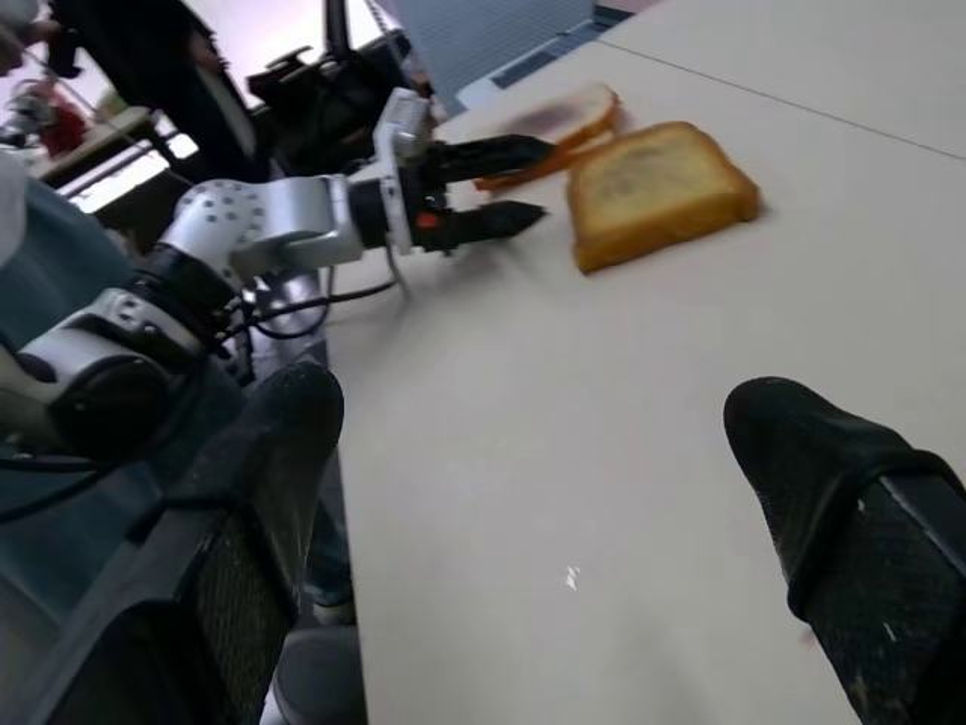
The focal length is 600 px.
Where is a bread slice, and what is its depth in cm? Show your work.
Position in the image: (658, 188)
Opposite edges: (573, 216), (730, 163)
Size in pixels = √((730 − 573)² + (216 − 163)²) = 166 px
Actual size ≈ 10.4 cm
Depth = focal length × actual size / size in pixels = 600 × 10.4 / 166 = 37.6 cm
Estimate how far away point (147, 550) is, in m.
0.06
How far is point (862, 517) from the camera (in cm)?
6.8
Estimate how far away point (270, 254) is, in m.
0.42
